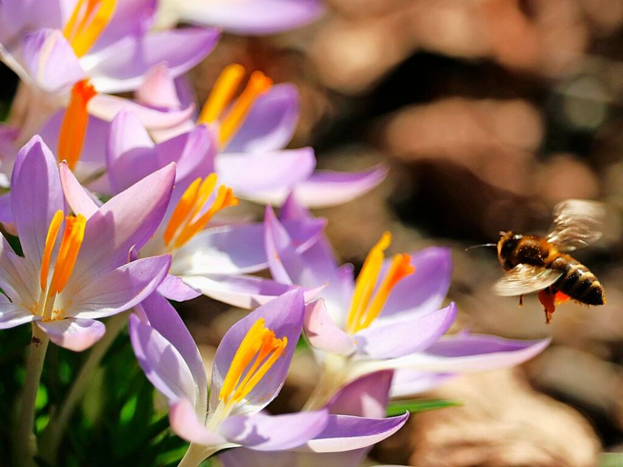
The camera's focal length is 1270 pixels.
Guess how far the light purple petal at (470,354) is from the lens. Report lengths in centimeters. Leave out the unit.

17.7

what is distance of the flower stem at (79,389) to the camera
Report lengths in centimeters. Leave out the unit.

16.9

